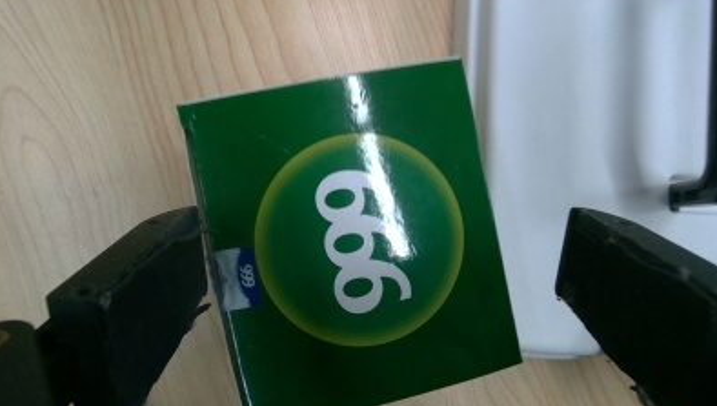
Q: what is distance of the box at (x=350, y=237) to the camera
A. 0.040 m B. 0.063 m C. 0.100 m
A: C. 0.100 m
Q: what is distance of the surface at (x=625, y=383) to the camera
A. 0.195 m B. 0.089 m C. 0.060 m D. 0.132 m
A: A. 0.195 m
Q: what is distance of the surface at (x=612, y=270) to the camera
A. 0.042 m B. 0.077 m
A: B. 0.077 m
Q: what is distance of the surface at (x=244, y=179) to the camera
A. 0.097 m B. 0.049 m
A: A. 0.097 m
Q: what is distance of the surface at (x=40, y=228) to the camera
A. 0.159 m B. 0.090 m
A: A. 0.159 m
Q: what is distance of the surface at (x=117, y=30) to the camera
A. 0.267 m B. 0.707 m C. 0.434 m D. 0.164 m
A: D. 0.164 m
